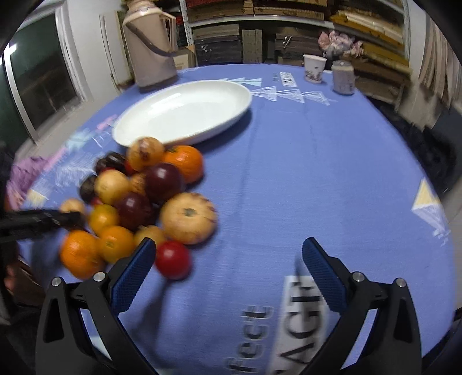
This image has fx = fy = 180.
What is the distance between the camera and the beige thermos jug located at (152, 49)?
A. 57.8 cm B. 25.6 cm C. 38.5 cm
C
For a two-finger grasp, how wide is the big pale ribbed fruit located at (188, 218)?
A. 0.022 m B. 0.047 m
B
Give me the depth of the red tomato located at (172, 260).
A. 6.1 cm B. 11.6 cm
B
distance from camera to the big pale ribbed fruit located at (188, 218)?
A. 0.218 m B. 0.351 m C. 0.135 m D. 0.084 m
C
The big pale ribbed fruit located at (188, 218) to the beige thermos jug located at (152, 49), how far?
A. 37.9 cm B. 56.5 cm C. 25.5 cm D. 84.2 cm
B
